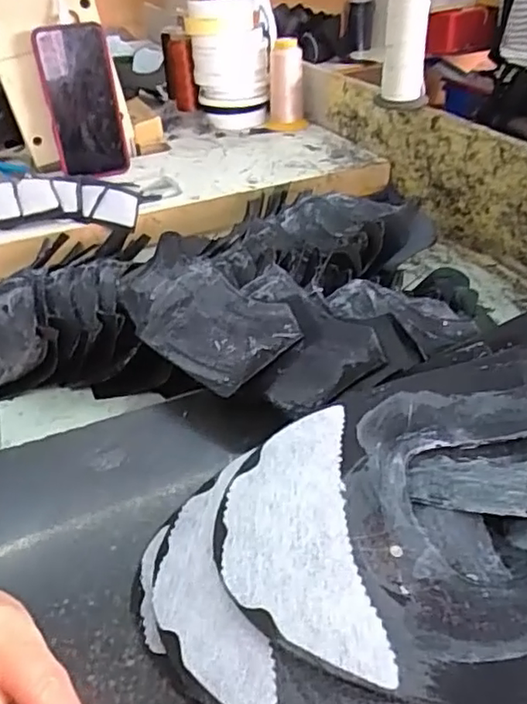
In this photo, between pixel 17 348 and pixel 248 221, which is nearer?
pixel 17 348

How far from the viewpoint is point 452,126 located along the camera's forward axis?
60.5 centimetres

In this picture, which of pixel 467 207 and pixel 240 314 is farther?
pixel 467 207

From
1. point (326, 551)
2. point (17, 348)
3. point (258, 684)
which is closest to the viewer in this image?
point (258, 684)

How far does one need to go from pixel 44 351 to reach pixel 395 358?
26.4 centimetres

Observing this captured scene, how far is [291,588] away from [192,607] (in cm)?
4.7

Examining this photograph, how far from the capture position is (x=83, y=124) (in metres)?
0.712

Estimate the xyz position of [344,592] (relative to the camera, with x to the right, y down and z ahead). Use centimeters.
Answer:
(3.3, 9.7, 24.6)

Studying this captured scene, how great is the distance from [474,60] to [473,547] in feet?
7.233

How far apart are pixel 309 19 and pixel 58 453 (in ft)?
7.078

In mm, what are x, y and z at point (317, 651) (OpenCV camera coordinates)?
(20, 113, 232)

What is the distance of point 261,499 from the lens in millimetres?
284

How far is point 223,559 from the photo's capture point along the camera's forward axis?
0.267 m

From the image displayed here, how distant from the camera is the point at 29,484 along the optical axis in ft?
1.184

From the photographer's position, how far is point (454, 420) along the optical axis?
0.311 m

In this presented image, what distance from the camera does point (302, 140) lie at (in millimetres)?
822

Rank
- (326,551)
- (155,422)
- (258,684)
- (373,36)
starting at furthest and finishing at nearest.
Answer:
(373,36)
(155,422)
(326,551)
(258,684)

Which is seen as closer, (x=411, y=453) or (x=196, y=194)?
(x=411, y=453)

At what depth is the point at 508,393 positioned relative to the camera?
0.315 meters

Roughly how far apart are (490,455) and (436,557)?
0.066 metres

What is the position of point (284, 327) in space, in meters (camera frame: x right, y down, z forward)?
(0.013, -0.015, 0.377)

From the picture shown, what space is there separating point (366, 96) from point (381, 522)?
611 millimetres

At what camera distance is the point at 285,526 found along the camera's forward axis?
0.893ft
